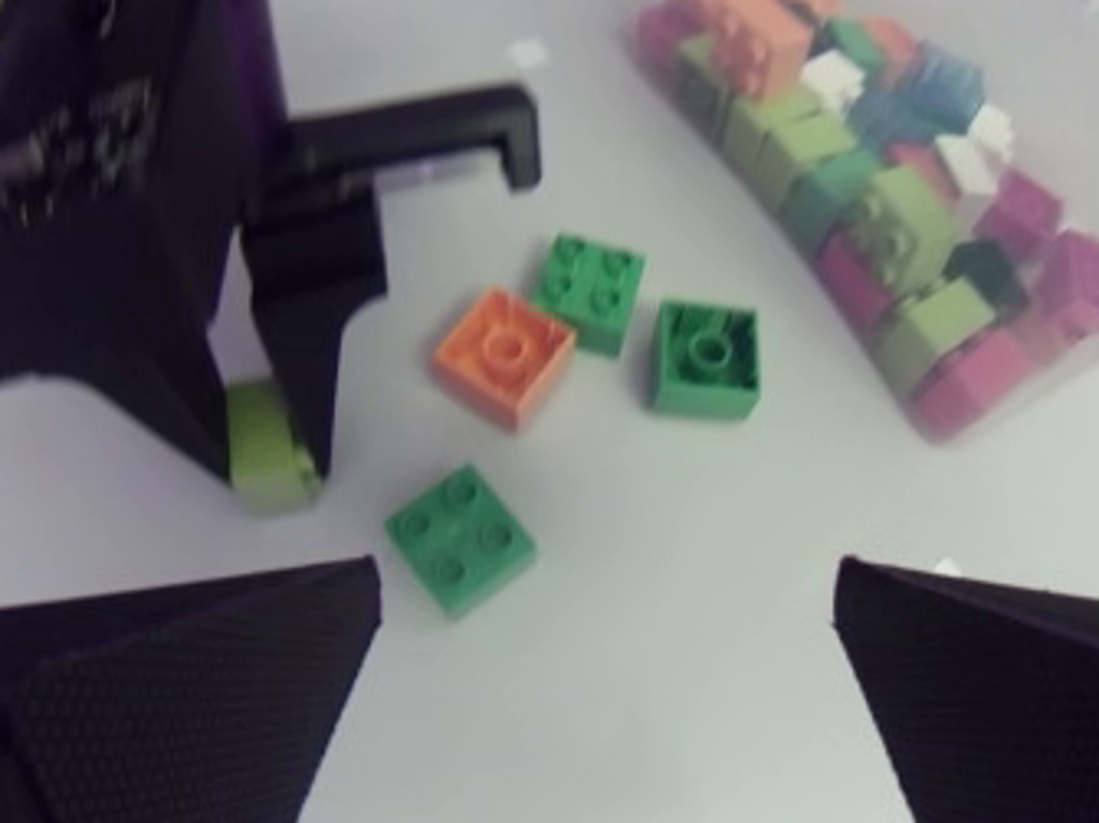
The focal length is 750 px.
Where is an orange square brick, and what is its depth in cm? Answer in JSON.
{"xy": [500, 352], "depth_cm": 23.2}
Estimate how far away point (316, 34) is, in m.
0.31
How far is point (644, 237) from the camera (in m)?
0.28
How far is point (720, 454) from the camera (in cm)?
24.1
